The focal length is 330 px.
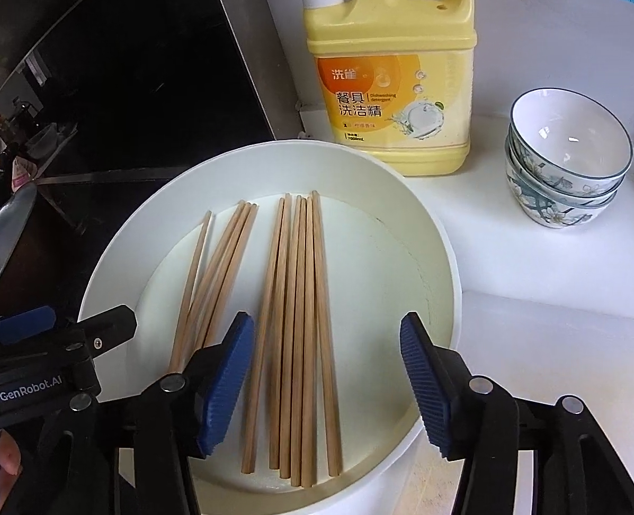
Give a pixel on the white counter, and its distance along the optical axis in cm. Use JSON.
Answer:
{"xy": [564, 256], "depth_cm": 23.4}

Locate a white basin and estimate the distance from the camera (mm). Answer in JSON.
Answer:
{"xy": [437, 256], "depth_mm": 193}

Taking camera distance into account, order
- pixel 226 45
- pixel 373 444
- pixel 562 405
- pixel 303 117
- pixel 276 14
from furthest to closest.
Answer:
pixel 303 117 → pixel 276 14 → pixel 226 45 → pixel 373 444 → pixel 562 405

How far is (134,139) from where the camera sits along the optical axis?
401 mm

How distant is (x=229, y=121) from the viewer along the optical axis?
0.330 meters

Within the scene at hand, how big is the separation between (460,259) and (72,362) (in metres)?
0.275

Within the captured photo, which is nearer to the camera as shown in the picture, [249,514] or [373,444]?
[249,514]

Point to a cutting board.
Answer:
[617, 388]

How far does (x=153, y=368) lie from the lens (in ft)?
0.793

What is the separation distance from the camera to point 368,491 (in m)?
0.177

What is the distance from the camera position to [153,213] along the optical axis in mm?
283

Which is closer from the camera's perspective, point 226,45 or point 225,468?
point 225,468

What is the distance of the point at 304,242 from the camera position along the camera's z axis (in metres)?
0.274

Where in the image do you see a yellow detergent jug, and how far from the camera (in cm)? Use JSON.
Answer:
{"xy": [394, 71], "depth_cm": 22.1}

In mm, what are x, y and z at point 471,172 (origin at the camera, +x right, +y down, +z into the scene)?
(164, -90, 313)

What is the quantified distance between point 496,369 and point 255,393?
6.66 inches

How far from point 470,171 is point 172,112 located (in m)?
0.350

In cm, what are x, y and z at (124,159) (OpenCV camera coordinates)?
(-31.7, -15.7, 45.0)

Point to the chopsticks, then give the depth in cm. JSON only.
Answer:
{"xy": [296, 335], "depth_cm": 22.8}

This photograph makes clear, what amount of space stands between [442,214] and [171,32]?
0.324 m

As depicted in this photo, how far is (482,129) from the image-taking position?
12.37 inches

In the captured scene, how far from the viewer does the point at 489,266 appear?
251 mm
